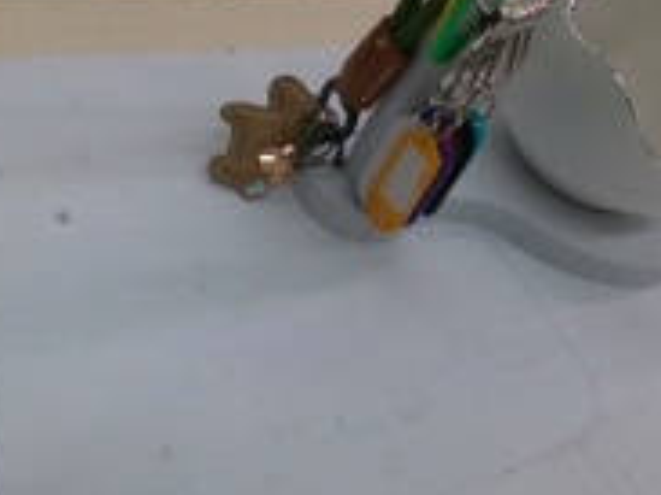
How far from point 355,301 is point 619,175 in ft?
0.43

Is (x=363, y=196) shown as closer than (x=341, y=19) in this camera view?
Yes

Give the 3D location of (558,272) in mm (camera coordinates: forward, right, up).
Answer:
(380, 107, -13)

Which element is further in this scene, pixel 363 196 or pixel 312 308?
pixel 363 196

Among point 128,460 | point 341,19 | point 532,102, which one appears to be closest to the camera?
point 128,460

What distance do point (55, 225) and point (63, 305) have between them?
0.04 meters

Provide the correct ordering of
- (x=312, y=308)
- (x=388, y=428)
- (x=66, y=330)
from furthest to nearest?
(x=312, y=308), (x=388, y=428), (x=66, y=330)

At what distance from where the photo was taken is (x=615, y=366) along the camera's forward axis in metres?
0.35

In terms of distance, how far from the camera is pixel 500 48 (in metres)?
0.29

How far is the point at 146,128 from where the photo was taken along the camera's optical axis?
33.8cm

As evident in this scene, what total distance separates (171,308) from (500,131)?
214mm

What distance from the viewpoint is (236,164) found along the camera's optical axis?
33.2 centimetres

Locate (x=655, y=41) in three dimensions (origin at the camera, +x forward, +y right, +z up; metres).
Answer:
(0.415, 0.163, 0.103)

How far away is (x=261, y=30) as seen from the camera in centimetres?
45.3

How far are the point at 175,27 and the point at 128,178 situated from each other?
0.14 m

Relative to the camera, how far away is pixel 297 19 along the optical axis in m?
0.47

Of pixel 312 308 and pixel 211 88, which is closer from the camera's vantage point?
pixel 312 308

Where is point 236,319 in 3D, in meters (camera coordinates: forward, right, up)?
(0.289, -0.035, -0.027)

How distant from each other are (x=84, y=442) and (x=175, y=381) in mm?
38

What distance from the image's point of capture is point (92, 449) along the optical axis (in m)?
0.23

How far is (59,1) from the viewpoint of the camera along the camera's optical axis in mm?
403

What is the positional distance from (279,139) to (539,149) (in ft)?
0.41

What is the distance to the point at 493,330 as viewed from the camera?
337 millimetres
